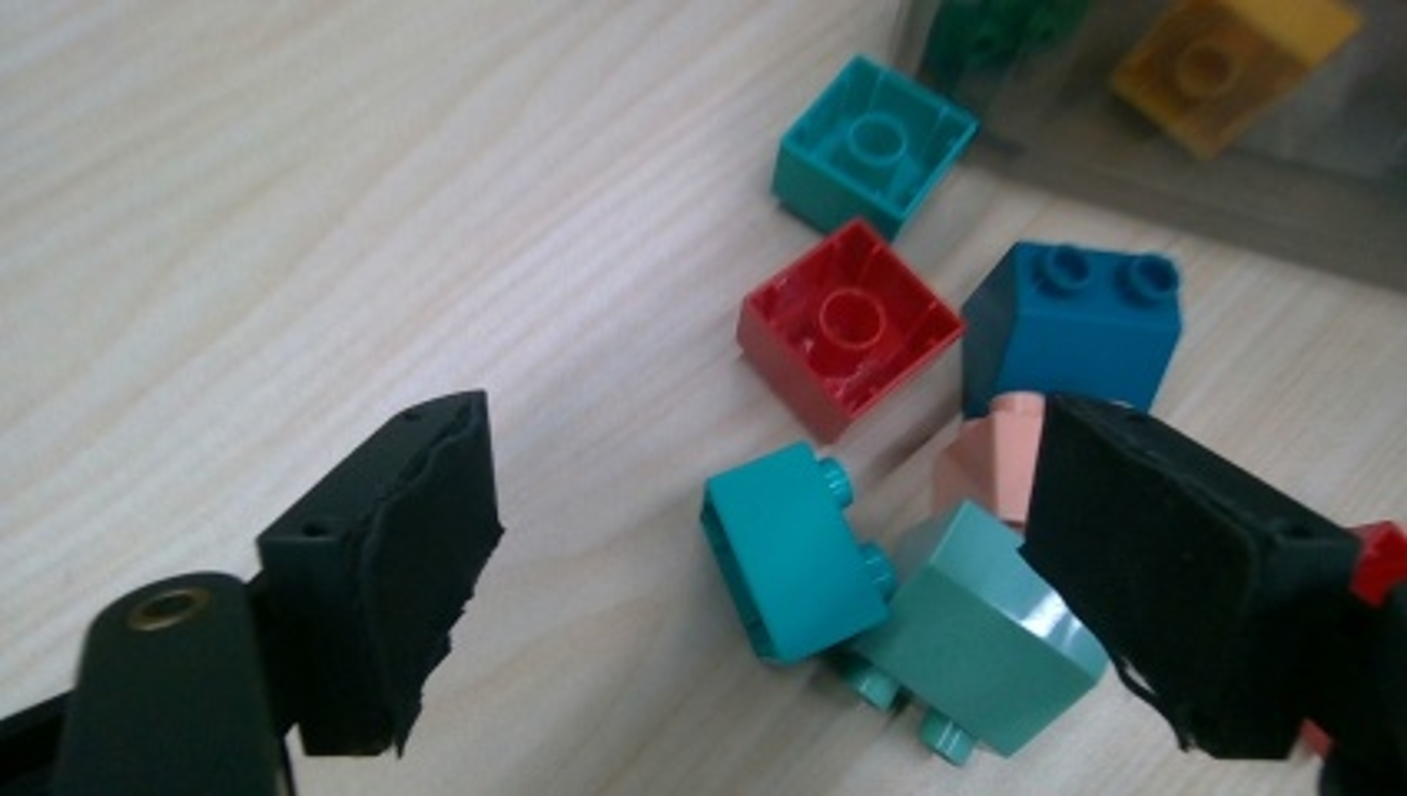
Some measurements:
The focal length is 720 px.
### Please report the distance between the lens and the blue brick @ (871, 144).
about 16.2 centimeters

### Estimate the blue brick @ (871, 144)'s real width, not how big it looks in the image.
about 3.1 centimeters

